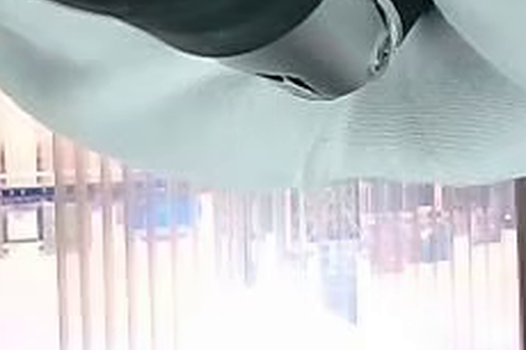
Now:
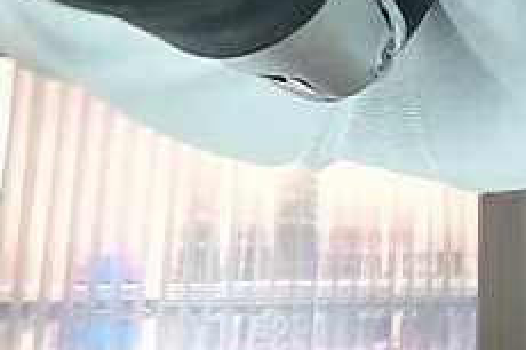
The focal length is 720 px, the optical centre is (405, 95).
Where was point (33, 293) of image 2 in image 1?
[95, 176]
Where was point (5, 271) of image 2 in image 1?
[66, 157]
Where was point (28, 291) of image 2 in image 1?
[90, 174]
